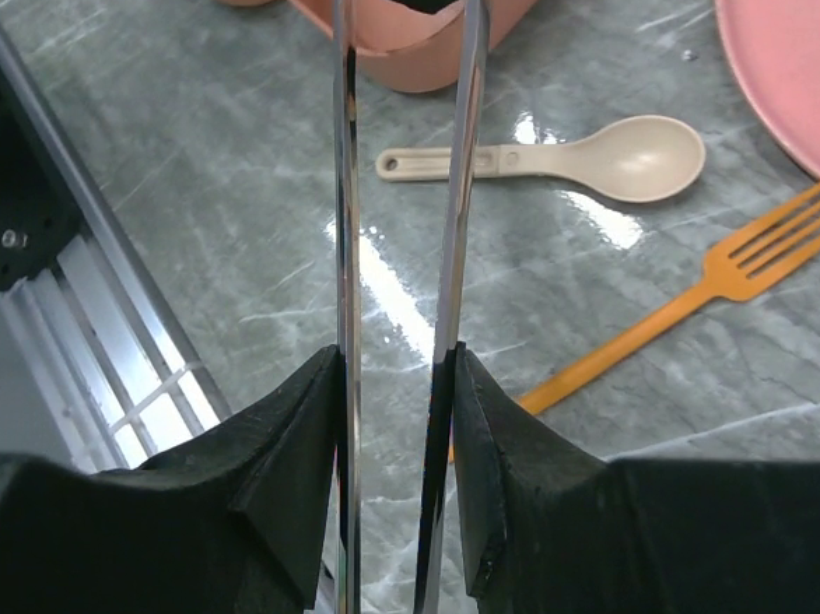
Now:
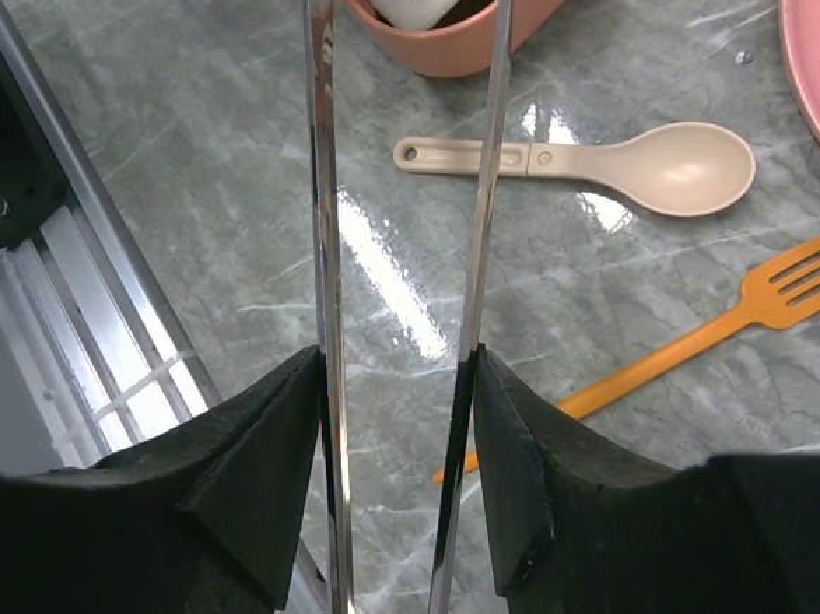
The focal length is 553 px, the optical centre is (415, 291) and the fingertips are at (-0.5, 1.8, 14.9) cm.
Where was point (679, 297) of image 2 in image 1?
[647, 278]
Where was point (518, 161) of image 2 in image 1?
[489, 163]
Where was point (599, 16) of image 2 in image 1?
[556, 27]
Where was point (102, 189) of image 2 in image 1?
[113, 218]
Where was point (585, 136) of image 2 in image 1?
[550, 136]
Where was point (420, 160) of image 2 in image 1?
[401, 169]
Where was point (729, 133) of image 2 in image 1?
[680, 123]
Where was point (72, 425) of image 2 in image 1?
[89, 440]
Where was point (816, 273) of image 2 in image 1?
[771, 246]
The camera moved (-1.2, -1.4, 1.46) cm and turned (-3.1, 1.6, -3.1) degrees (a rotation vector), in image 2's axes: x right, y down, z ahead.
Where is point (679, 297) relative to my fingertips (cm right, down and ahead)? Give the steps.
Match in image 1: (647, 278)
Lens distortion: small
With the camera's turn undone = (647, 278) rotated by (3.1, -1.6, 3.1) degrees = (631, 260)
Disparity in x = 631 - 679 = -48 px
Pixels from centre = 631 - 415 = 216 px
Depth = (focal length · move right - pixels from centre · move ahead) / disparity = (553 · (-1.2) - 216 · 1.46) / (-48) = (-663.6 - 315.36) / (-48) = -978.96 / (-48) = 20.4 cm
Right of the camera = (x - centre x) · depth / focal length = (679 - 415) · 20.4 / 553 = 9.7 cm
Down from the camera = (y - centre y) · depth / focal length = (297 - 291) · 20.4 / 553 = 0.2 cm
Offset = (right, down, depth) - fingertips = (9.7, 0.2, 20.4) - (-0.5, 1.8, 14.9) = (10.2, -1.6, 5.5) cm
Between the fingers? no
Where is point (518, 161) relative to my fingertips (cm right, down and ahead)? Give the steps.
Match in image 1: (489, 163)
Lens distortion: small
With the camera's turn undone = (489, 163) rotated by (3.1, -1.6, 3.1) degrees = (482, 135)
Disparity in x = 482 - 518 = -36 px
Pixels from centre = 482 - 415 = 67 px
Depth = (focal length · move right - pixels from centre · move ahead) / disparity = (553 · (-1.2) - 67 · 1.46) / (-36) = (-663.6 - 97.82) / (-36) = -761.42 / (-36) = 21.2 cm
Right of the camera = (x - centre x) · depth / focal length = (518 - 415) · 21.2 / 553 = 3.9 cm
Down from the camera = (y - centre y) · depth / focal length = (161 - 291) · 21.2 / 553 = -5.0 cm
Offset = (right, down, depth) - fingertips = (3.9, -5.0, 21.2) - (-0.5, 1.8, 14.9) = (4.4, -6.8, 6.3) cm
Between the fingers? no
